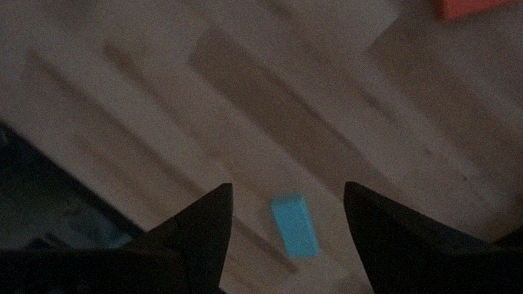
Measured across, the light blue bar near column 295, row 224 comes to 0.034 meters.
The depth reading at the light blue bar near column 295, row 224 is 0.251 meters.
